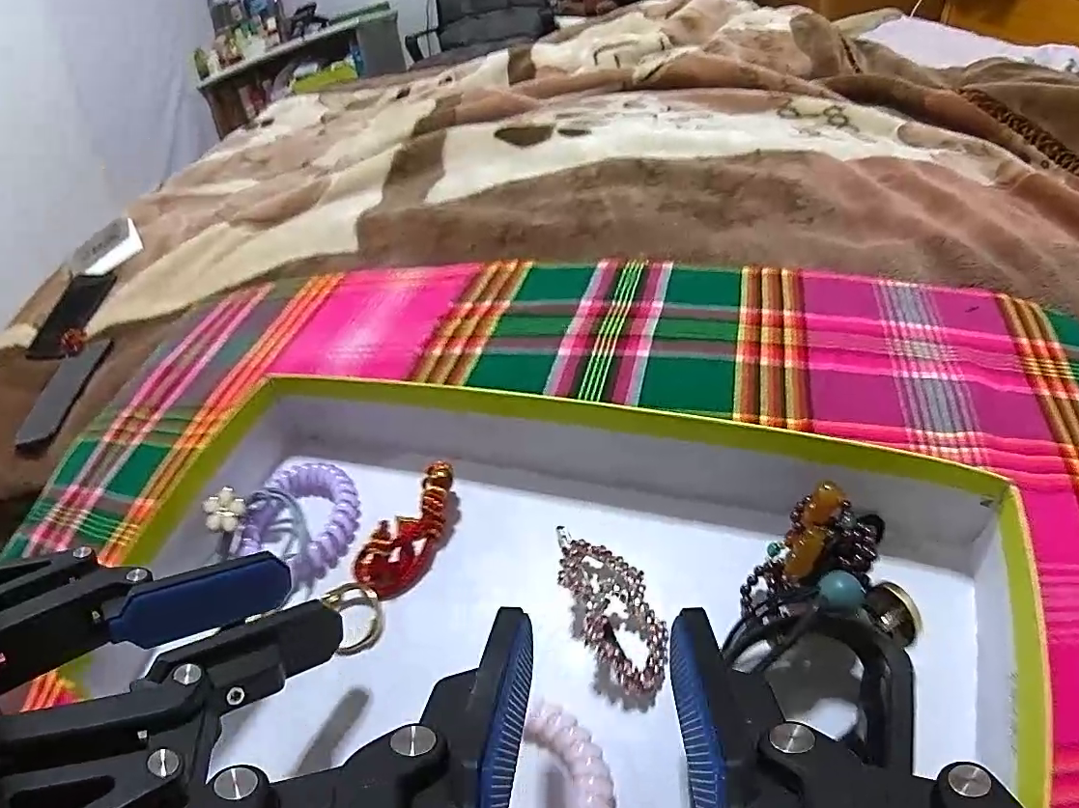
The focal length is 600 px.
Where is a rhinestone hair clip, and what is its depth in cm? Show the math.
Position in the image: (611, 613)
Edges: (581, 621), (644, 595)
Apparent span = sqrt((644 - 581)**2 + (621 - 595)**2) = 68 px
Physical span ~ 2.0 cm
Depth = focal length * physical span / apparent span = 600 * 2.0 / 68 = 17.6 cm
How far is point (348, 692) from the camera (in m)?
0.161
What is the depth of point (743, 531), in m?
0.184
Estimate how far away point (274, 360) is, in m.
0.290
